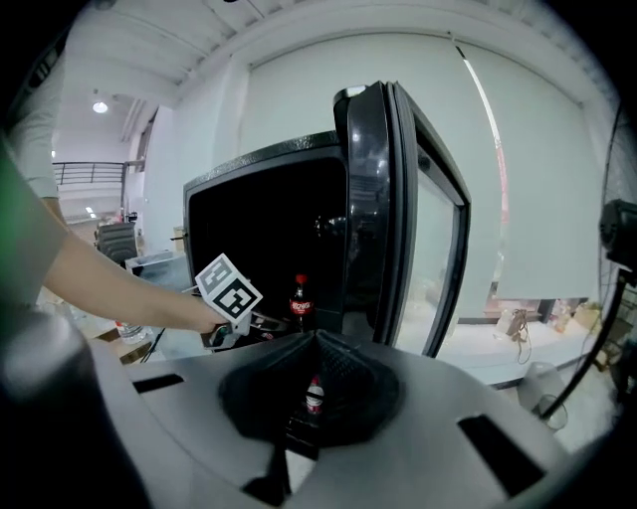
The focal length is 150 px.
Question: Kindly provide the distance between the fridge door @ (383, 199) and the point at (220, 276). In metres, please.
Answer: 0.23 metres

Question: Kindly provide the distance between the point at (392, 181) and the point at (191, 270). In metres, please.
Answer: 0.38 metres

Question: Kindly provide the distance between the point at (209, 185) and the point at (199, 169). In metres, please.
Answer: 1.06 metres

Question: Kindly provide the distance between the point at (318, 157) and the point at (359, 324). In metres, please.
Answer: 0.15 metres

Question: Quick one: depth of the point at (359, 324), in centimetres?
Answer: 10 centimetres

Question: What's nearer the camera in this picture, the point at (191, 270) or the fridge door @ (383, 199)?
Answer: the fridge door @ (383, 199)

